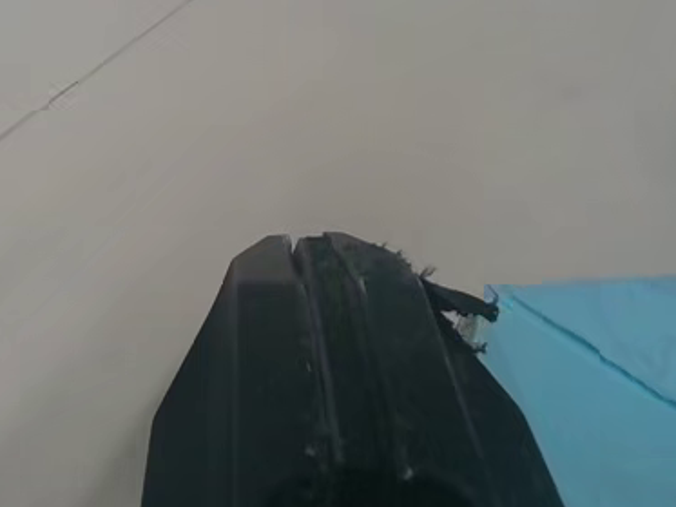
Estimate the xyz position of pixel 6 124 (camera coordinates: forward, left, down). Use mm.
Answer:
(150, 74, -29)

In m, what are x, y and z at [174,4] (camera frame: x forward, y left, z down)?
(0.180, 0.043, -0.066)

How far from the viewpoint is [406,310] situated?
7.1 centimetres

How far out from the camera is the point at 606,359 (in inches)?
5.03

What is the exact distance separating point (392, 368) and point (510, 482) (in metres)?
0.01

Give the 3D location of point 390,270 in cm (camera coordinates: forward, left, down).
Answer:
(7.7, -0.5, 0.2)

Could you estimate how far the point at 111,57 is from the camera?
0.17 metres

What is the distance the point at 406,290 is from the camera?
0.241 ft

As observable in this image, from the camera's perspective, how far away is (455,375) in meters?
0.07

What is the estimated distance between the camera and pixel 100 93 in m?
0.16

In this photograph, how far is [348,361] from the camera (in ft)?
0.21

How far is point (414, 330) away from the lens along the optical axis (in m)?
0.07

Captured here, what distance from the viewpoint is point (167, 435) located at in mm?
66
